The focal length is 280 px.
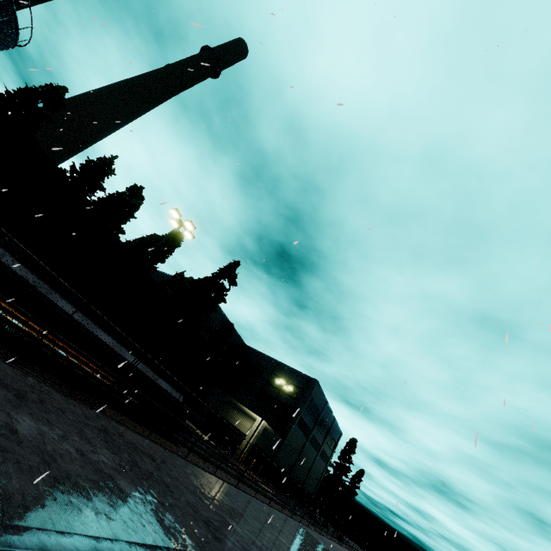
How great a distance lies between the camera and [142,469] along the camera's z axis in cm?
653

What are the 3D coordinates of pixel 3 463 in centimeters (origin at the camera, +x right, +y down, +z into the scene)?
(-321, 222, 326)

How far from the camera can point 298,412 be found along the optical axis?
40906 mm

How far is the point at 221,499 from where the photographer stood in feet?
31.6

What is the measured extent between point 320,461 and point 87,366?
174 ft

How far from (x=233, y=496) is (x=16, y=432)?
10756 millimetres

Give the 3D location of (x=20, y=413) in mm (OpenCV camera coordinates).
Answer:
(-4289, 2322, 4629)

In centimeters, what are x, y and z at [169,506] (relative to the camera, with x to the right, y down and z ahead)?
(-221, 480, 571)

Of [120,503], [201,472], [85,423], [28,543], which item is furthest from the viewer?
[201,472]

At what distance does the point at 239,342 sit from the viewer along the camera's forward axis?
51.9 m

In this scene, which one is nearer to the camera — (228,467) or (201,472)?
(201,472)

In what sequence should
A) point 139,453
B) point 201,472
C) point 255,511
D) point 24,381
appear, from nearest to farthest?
point 24,381
point 139,453
point 201,472
point 255,511

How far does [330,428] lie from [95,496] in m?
56.7

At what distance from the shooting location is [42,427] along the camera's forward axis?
15.6 ft

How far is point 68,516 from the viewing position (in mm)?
3248

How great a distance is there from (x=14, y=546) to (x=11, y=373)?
496cm

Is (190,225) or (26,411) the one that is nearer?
(26,411)

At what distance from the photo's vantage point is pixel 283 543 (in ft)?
34.8

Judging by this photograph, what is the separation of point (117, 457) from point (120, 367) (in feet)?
14.8

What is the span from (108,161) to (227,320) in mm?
29163

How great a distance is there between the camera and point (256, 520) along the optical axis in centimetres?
1087

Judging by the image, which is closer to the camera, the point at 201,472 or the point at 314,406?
the point at 201,472

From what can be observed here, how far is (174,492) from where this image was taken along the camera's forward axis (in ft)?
22.0
